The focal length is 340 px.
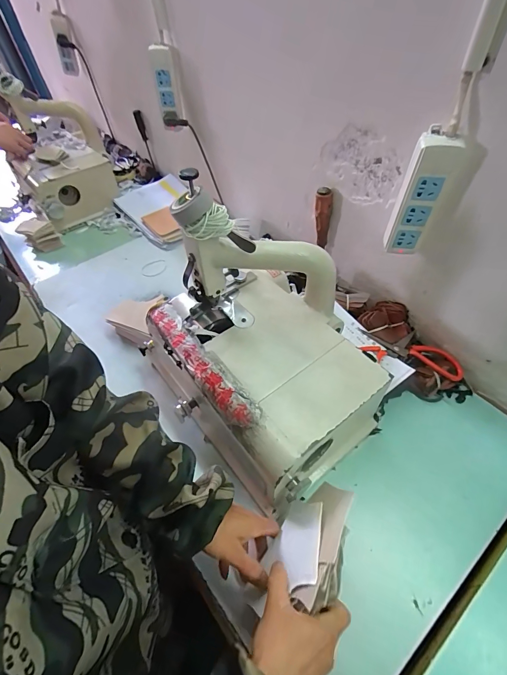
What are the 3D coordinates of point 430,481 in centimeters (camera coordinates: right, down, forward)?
(27.3, 22.1, 52.0)

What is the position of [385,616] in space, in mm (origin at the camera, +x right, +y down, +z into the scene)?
(164, 348, 422)

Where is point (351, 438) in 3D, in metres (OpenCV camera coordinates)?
(0.160, 0.165, 0.552)

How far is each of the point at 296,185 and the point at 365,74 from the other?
28.9cm

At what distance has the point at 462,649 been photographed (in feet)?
1.30

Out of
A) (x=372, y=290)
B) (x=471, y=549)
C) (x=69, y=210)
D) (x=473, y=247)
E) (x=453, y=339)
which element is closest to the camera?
(x=471, y=549)

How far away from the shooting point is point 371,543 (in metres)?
0.47

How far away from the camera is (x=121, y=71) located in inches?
39.62

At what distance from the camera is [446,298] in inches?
23.06

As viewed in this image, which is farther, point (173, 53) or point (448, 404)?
point (173, 53)

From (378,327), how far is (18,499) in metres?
0.58

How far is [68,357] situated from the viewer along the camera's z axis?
35.9 cm

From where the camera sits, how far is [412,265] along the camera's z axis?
0.60m

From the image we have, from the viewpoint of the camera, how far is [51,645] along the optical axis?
9.08 inches

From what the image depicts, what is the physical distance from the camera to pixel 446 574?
44.5 centimetres

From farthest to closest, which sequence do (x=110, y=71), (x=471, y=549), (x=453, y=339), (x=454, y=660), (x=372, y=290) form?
1. (x=110, y=71)
2. (x=372, y=290)
3. (x=453, y=339)
4. (x=471, y=549)
5. (x=454, y=660)

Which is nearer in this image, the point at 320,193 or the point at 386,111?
the point at 386,111

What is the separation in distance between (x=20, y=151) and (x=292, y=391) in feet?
3.45

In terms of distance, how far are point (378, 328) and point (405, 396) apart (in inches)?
5.23

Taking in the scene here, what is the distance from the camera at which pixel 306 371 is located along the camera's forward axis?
1.592ft

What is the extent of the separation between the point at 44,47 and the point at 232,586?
1922 millimetres

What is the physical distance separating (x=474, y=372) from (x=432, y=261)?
0.21 metres

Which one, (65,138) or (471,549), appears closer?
(471,549)
